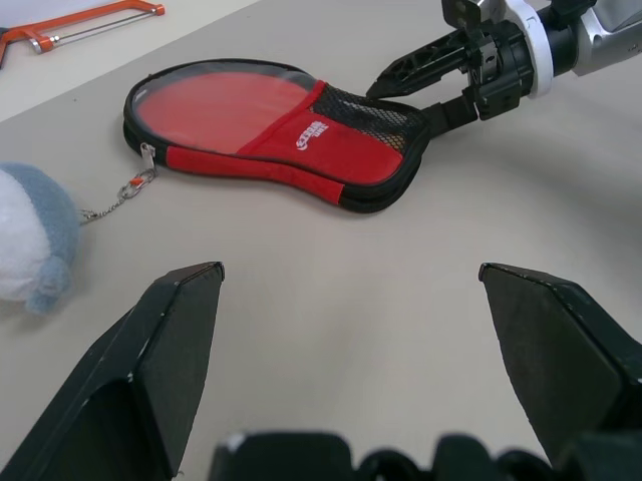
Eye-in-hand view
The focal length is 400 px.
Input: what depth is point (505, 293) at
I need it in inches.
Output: 3.7 inches
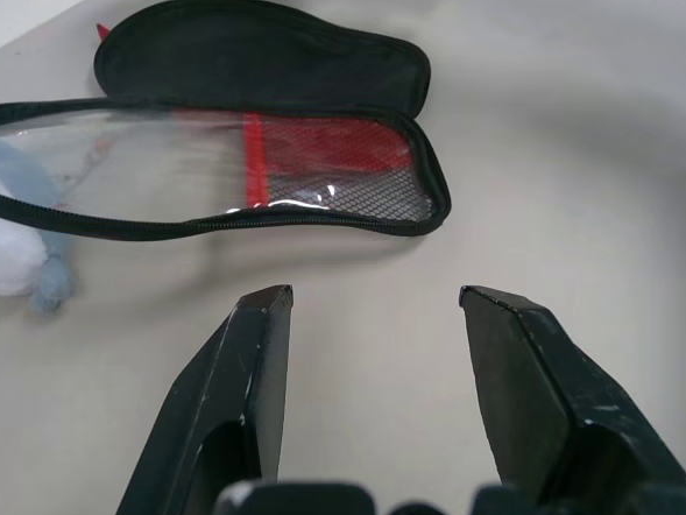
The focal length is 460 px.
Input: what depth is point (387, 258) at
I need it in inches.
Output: 9.4 inches
